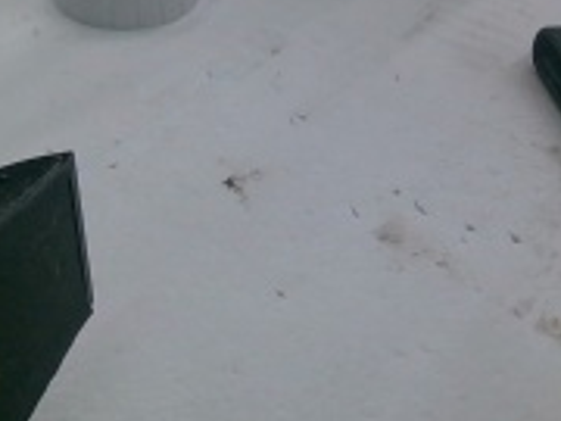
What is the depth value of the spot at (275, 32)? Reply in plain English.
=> It's roughly 27.4 cm from the lens.
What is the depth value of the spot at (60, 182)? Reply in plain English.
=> It's roughly 9.1 cm from the lens.
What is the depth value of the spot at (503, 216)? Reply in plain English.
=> It's roughly 21.0 cm from the lens.
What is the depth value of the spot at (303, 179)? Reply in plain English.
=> It's roughly 21.6 cm from the lens.
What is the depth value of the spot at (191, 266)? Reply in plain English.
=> It's roughly 18.9 cm from the lens.
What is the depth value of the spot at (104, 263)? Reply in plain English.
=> It's roughly 18.8 cm from the lens.
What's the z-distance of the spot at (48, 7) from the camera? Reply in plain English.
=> It's roughly 27.6 cm from the lens.
